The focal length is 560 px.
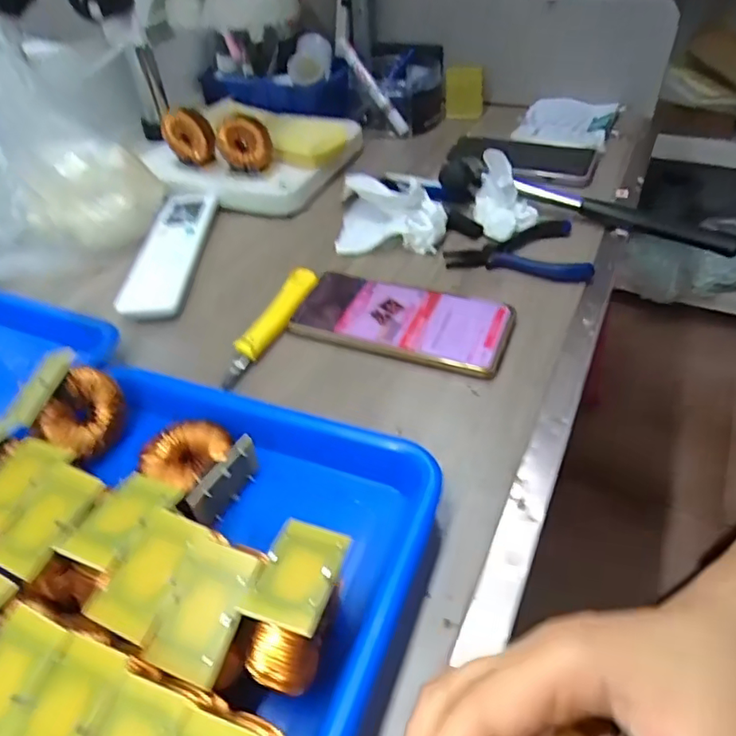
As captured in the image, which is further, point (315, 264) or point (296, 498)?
point (315, 264)

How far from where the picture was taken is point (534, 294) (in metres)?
0.458

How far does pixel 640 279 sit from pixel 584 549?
668mm

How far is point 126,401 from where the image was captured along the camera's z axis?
36.7cm

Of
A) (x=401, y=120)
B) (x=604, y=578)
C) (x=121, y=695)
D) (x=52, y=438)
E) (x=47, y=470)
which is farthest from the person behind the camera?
(x=604, y=578)

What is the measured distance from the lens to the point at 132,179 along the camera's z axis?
534 millimetres

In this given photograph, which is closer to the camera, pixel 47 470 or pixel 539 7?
pixel 47 470

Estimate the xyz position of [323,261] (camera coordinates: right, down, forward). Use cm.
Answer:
(-4.0, -9.7, 51.1)

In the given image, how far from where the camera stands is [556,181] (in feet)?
1.905

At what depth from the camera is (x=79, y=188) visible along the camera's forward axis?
474 mm

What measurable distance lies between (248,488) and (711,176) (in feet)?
4.296

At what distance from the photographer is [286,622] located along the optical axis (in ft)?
0.704

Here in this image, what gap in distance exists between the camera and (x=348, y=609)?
28.4 cm

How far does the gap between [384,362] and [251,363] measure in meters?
0.097

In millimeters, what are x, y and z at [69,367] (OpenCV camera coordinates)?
(-178, 0, 334)

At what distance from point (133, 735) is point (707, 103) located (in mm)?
1396

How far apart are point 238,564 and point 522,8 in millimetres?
740

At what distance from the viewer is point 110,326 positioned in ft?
1.379

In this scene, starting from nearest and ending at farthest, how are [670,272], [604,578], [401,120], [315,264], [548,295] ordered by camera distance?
[548,295] < [315,264] < [401,120] < [604,578] < [670,272]

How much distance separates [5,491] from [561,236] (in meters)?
0.457

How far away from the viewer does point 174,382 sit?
1.197ft

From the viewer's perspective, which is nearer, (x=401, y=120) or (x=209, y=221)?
(x=209, y=221)

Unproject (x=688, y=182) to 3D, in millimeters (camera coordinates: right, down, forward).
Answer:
(715, -413, 1246)
